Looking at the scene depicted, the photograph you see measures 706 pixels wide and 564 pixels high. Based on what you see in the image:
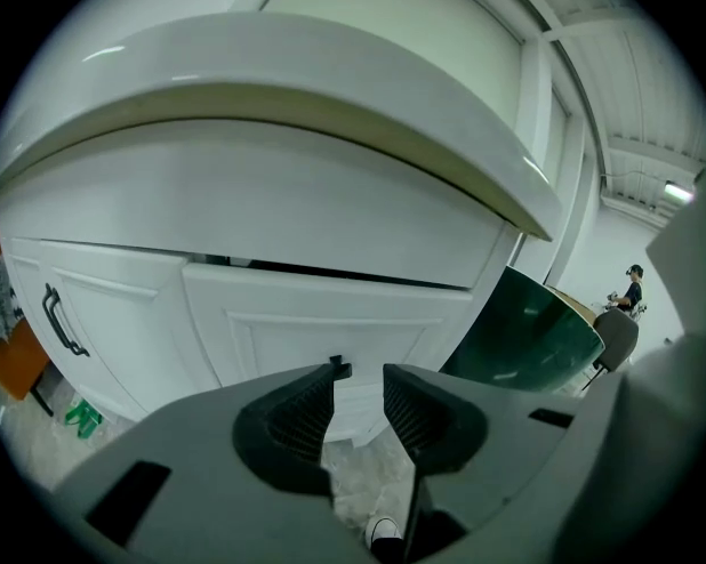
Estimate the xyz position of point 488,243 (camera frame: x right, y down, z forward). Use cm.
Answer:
(15.2, -4.3, 16.2)

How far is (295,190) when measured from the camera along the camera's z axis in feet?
0.356

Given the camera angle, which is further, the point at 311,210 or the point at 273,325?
the point at 273,325

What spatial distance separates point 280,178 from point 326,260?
6.5cm

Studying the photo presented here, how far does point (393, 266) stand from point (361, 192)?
67 mm

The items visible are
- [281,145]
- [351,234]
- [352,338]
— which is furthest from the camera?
[352,338]

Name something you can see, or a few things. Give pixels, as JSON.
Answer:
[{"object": "rounded white countertop", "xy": [331, 115]}, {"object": "black handle", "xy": [58, 323]}, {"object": "dark green curved tub", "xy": [539, 332]}]

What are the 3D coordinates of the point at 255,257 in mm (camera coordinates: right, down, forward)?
(-77, -19, 127)

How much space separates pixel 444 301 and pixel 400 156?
6.11 inches

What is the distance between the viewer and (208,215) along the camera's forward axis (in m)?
0.110

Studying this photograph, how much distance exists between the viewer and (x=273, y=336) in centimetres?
15.6

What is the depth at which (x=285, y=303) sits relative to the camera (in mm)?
139

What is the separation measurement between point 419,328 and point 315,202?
17.6 cm

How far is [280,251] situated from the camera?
0.407 feet

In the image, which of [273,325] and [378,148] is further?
[273,325]

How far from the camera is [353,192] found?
110 millimetres

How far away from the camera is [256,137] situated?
7.9 cm

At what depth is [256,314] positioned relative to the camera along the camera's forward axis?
0.139 m
